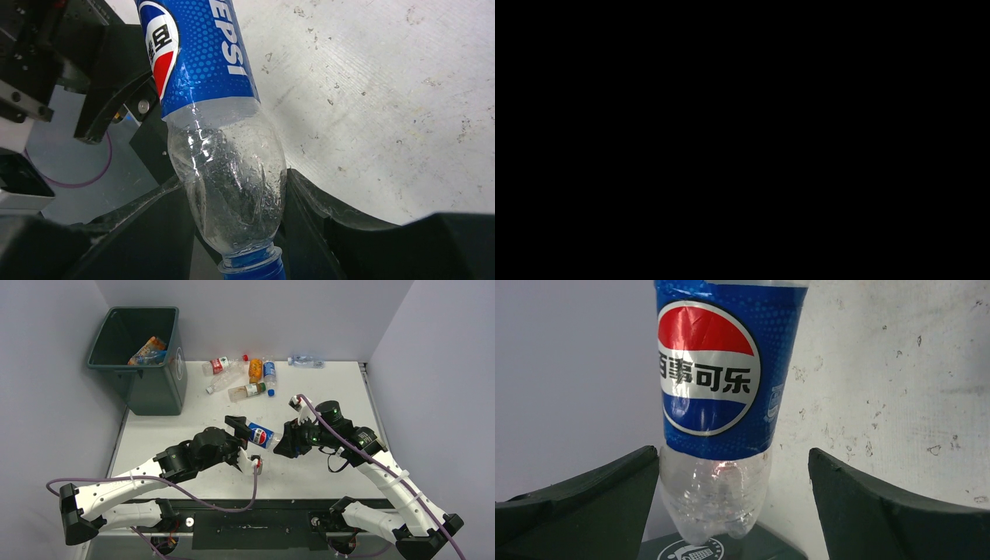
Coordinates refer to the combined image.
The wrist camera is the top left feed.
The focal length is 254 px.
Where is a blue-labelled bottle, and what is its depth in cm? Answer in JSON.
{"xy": [225, 146], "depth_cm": 10.8}
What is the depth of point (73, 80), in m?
0.19
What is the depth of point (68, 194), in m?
0.62
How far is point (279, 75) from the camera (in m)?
0.40
